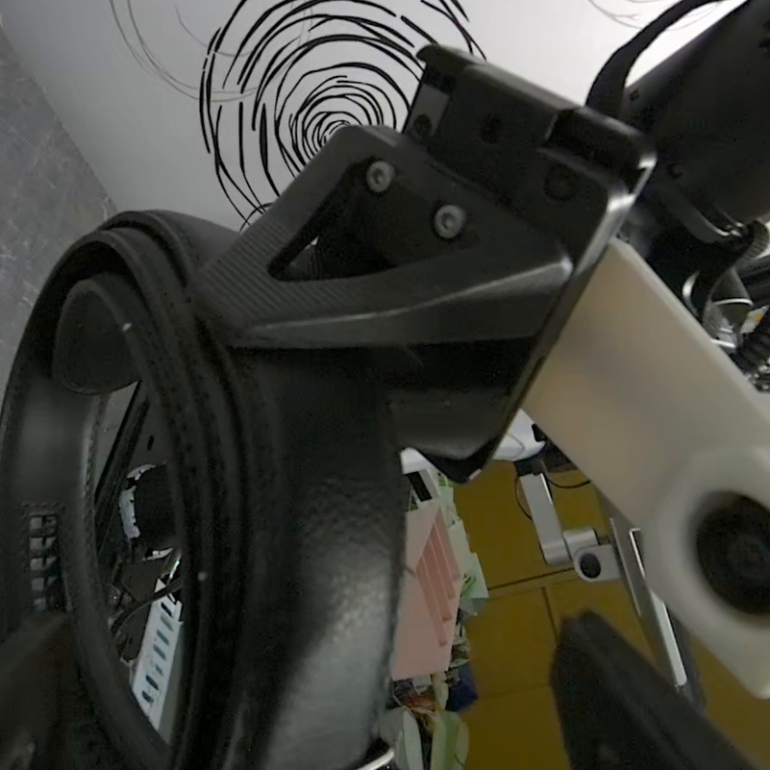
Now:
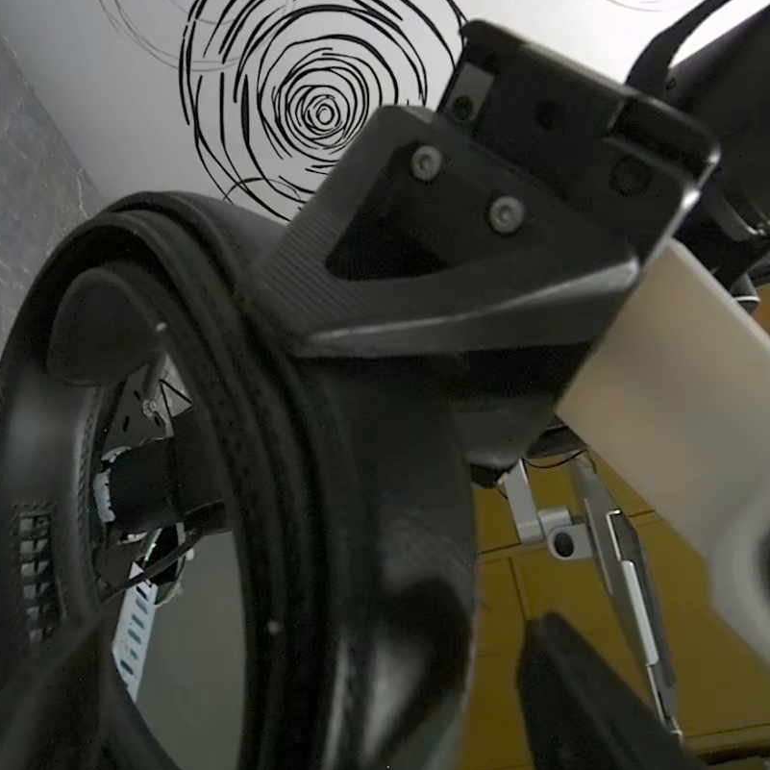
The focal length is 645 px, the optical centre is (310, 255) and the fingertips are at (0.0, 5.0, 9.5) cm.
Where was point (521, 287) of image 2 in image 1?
[451, 285]
